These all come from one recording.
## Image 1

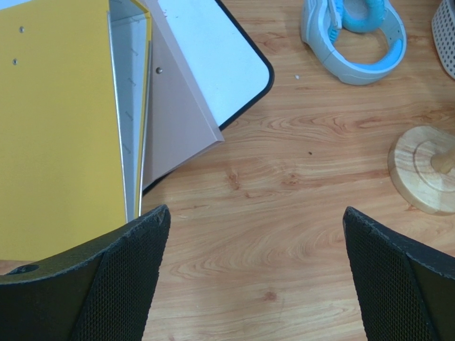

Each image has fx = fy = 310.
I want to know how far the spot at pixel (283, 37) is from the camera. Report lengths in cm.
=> 58.5
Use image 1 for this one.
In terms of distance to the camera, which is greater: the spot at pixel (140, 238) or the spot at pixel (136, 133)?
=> spot at pixel (136, 133)
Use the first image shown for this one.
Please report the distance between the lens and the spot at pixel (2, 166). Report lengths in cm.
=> 37.5
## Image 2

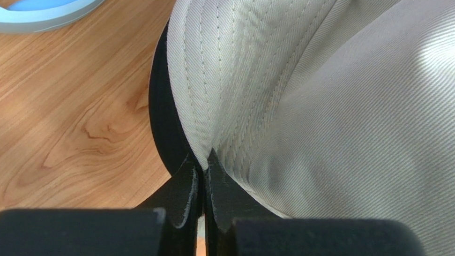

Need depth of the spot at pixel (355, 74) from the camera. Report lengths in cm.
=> 12.9
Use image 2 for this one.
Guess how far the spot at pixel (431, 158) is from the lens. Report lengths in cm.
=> 11.1
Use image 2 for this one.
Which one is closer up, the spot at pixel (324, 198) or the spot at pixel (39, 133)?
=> spot at pixel (324, 198)
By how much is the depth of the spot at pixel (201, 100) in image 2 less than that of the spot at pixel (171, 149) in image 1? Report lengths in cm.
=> 24.2
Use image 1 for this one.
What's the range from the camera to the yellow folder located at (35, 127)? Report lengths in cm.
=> 35.4
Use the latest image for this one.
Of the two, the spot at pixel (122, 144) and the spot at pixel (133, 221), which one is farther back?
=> spot at pixel (122, 144)
